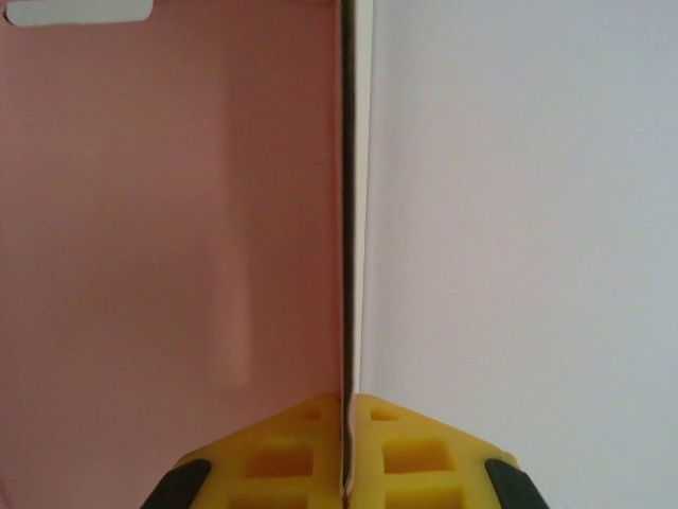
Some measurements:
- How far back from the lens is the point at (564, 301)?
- 39.6 centimetres or so.
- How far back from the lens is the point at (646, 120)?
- 35.1 centimetres or so.
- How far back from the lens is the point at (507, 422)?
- 43.1 centimetres or so.
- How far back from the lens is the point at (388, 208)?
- 45.7 centimetres or so.
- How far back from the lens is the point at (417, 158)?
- 43.7 centimetres or so.
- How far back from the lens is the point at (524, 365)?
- 41.7 centimetres or so.
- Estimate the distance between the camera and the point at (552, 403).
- 41.0 centimetres, roughly.
